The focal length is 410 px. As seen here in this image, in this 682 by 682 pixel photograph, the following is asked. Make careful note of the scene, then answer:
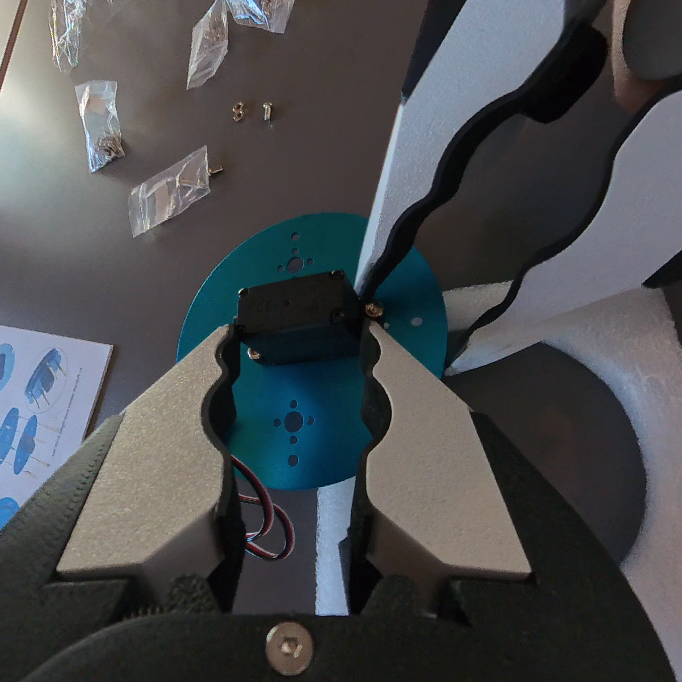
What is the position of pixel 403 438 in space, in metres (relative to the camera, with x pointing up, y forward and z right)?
(-0.021, 0.087, 0.013)

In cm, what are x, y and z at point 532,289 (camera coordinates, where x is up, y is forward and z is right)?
(1.3, 11.8, 5.2)

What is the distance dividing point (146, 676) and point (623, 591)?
0.219 feet

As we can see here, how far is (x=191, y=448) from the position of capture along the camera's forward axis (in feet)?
0.263

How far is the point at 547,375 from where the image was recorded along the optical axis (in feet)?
0.490

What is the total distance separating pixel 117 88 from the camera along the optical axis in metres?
0.326

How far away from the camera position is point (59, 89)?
37.0 cm

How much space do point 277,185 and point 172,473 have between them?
189 mm

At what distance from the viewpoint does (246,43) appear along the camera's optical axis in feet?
0.902

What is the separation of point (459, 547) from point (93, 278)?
0.291m

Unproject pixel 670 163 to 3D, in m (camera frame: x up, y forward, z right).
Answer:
(0.036, 0.094, 0.068)

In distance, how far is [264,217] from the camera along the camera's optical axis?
0.224 meters

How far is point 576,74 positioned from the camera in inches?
4.98

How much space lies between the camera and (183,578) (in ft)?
0.185

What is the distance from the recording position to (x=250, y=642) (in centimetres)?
4.8

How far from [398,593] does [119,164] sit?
0.340 m
